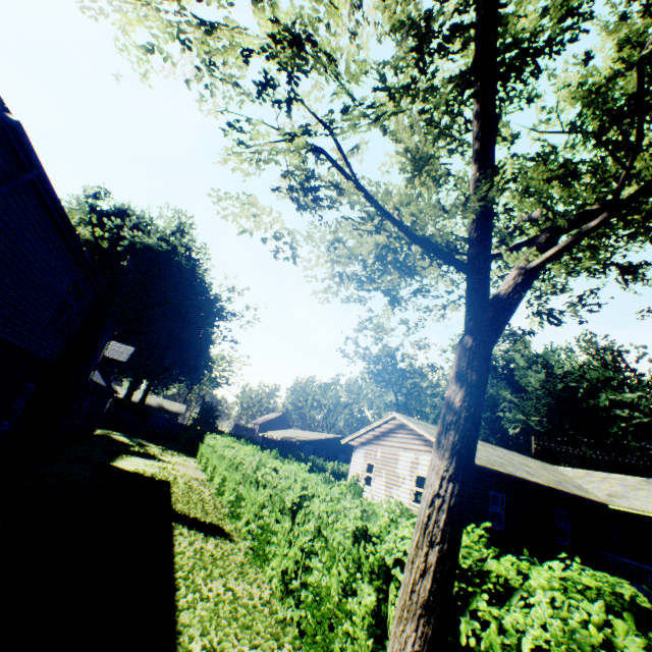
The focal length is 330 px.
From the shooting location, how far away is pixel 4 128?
19.5ft

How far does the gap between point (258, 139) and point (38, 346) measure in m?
11.6

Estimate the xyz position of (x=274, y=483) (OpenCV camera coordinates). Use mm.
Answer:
(-1475, 4511, 9344)

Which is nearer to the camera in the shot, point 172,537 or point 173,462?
point 172,537

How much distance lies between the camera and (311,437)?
146 feet

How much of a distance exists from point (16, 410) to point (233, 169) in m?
13.0

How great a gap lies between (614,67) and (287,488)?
11.0 m

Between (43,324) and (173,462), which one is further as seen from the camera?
(173,462)

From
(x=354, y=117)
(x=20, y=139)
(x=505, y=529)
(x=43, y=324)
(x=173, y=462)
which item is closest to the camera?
(x=354, y=117)

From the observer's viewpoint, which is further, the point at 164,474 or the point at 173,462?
the point at 173,462

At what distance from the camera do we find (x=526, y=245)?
21.7 feet

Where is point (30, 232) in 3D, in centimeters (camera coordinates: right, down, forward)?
(-735, -232, 810)

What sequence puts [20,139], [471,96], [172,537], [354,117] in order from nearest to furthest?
[354,117] < [471,96] < [20,139] < [172,537]

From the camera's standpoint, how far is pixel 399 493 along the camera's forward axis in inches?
727

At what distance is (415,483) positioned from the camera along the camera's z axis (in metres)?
17.8

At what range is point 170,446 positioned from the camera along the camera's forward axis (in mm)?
31484

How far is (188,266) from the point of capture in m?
48.5

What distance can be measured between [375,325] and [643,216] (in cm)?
748

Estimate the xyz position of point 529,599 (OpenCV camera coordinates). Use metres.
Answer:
(1.88, 2.53, 3.02)

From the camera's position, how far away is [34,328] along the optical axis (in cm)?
1017

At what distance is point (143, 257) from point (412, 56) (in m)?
48.3

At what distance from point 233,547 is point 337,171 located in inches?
381

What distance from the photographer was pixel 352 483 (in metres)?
8.57
